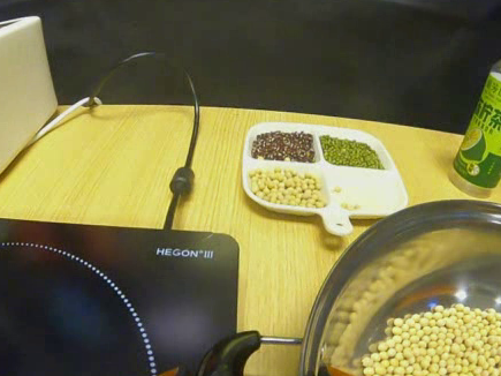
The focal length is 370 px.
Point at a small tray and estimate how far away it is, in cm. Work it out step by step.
Pixel: (361, 187)
Endpoints: (242, 169), (405, 189)
Span in pixels = sqrt((405 - 242)**2 + (189 - 169)**2) = 164 px
Actual span ~ 14.8 cm
Distance = focal length * actual span / span in pixels = 370 * 14.8 / 164 = 33.4 cm
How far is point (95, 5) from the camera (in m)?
0.403
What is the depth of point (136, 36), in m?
0.447
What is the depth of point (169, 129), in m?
0.398
